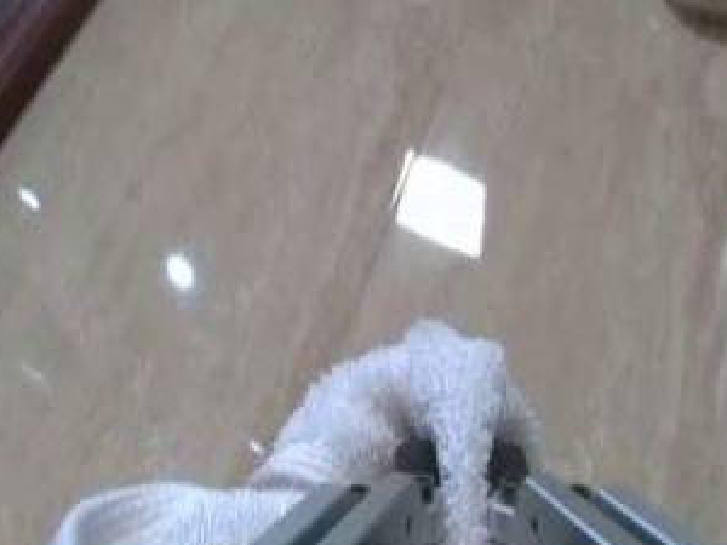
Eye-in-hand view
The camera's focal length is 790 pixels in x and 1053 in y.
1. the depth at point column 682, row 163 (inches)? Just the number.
18.5
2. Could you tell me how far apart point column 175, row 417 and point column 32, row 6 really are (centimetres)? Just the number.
25.6
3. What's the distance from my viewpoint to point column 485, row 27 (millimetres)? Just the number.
525
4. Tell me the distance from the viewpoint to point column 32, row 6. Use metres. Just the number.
0.535
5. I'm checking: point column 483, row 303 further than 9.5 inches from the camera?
Yep.
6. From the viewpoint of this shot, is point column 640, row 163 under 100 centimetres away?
Yep.
